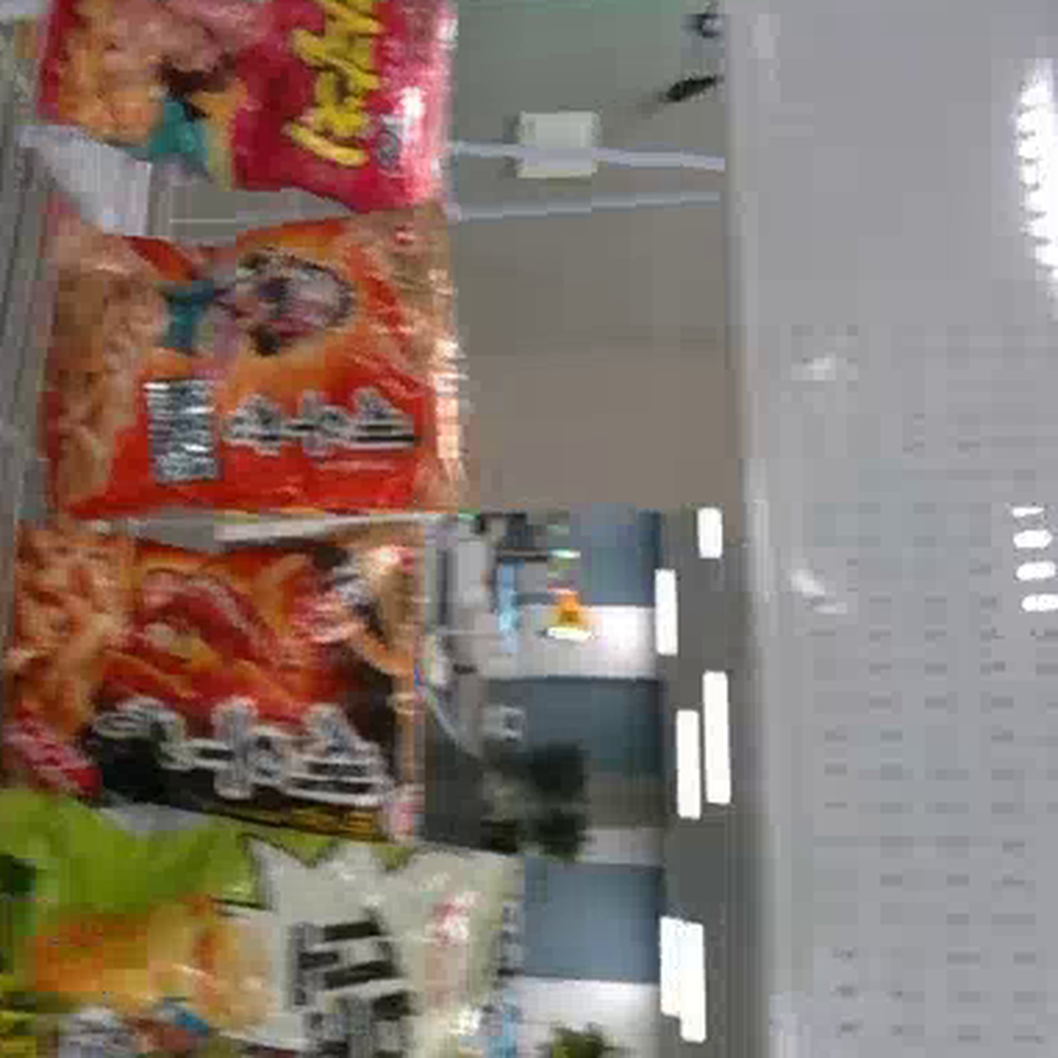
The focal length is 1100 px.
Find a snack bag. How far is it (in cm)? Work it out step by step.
Position in the image: (273, 65)
Opposite edges: (48, 17), (444, 105)
Span in pixels = sqrt((444 - 48)^2 + (105 - 17)^2) = 406 px
Physical span ≈ 21.5 cm
Depth = focal length * physical span / span in pixels = 1100 * 21.5 / 406 = 58.3 cm
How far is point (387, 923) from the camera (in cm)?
47.0
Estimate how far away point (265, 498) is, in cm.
54.7
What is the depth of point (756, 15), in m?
0.617
